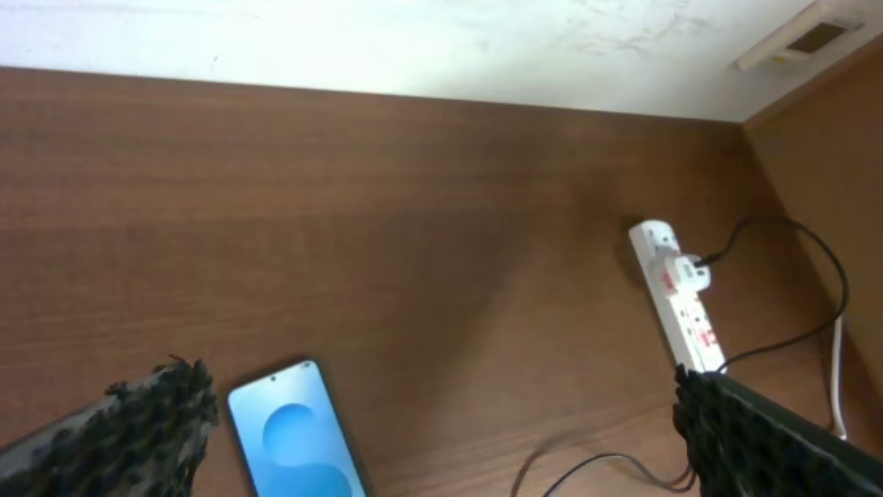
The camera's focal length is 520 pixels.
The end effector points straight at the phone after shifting 5 inches left and 11 inches down.
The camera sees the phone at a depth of 15 inches.
